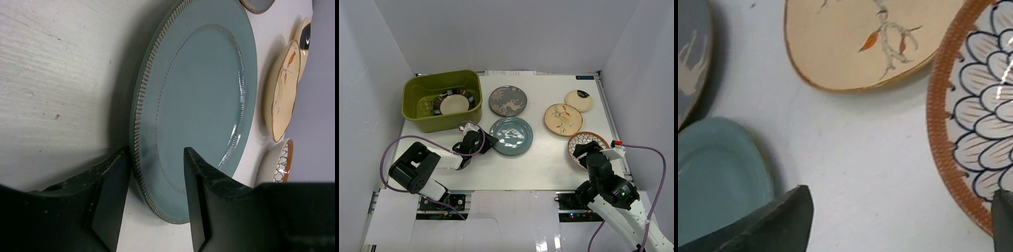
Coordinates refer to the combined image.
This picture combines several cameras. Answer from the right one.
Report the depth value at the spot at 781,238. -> 0.125 meters
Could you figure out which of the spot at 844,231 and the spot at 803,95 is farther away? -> The spot at 803,95
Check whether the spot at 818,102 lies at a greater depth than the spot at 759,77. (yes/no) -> No
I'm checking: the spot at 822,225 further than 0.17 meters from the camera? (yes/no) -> Yes
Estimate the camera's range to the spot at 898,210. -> 0.321 meters
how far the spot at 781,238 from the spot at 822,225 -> 0.245 meters
